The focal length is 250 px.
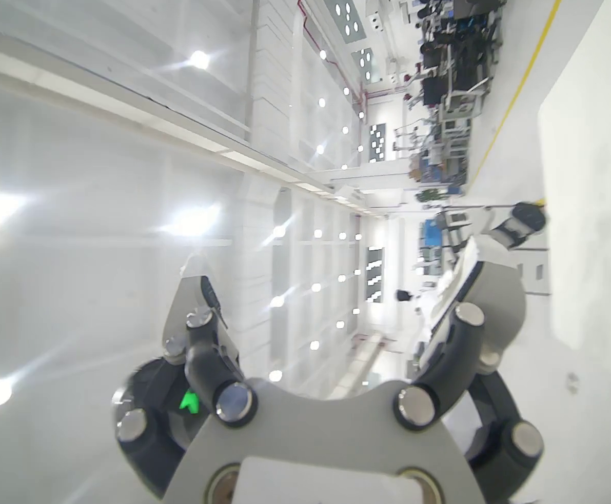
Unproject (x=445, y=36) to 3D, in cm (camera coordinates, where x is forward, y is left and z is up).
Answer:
(331.4, -218.0, 334.0)

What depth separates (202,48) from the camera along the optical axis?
3.58 m

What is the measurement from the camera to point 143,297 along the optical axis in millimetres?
3351

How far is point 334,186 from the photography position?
579.4 cm

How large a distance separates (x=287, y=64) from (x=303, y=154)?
1767 mm

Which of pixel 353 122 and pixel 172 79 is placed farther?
pixel 353 122

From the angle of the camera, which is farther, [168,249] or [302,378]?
[302,378]

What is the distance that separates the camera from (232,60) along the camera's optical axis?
157.62 inches

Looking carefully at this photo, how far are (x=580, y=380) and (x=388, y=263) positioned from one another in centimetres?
551.1

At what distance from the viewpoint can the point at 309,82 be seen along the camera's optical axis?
215.51 inches

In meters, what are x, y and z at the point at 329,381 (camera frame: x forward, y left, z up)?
(6.409, -0.689, -3.312)

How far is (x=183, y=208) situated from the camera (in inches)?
141.79

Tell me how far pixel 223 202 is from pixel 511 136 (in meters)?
4.17

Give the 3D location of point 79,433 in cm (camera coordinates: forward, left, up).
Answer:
(281.1, 262.6, -211.9)

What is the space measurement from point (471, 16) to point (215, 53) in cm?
394.7

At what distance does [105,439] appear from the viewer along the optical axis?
9.985ft

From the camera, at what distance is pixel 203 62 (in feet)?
11.82

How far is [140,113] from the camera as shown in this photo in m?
2.69

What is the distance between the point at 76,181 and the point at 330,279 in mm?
5179

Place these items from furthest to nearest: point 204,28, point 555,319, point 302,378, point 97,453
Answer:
point 302,378
point 204,28
point 97,453
point 555,319

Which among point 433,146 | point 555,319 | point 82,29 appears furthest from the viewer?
point 433,146

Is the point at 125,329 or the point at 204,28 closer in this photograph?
the point at 125,329

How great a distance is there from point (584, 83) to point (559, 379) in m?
2.16
